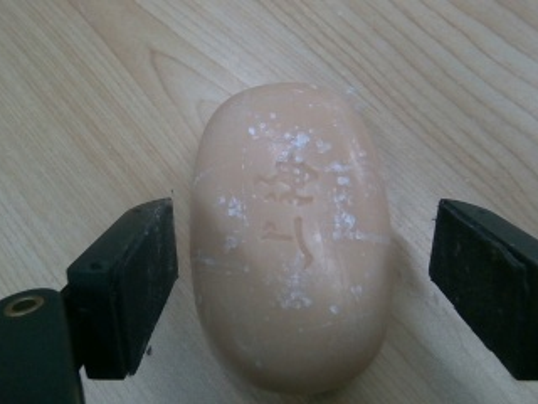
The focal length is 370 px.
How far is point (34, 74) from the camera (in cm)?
14.6
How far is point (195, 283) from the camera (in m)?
0.10
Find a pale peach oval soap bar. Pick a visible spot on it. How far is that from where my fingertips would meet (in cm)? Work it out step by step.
Where the fingertips would meet: at (303, 229), depth ≈ 11.2 cm
Pale peach oval soap bar: at (291, 248), depth ≈ 9.4 cm
Forward = object depth - fingertip depth = 9.4 - 11.2 = -1.8 cm
Right of the fingertips ≈ -0.5 cm
Down from the fingertips ≈ 0.3 cm
Total distance = sqrt(forward^2 + right^2 + down^2) = sqrt((-1.8)^2 + (-0.5)^2 + 0.3^2) = 1.9 cm
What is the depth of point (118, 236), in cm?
7.6
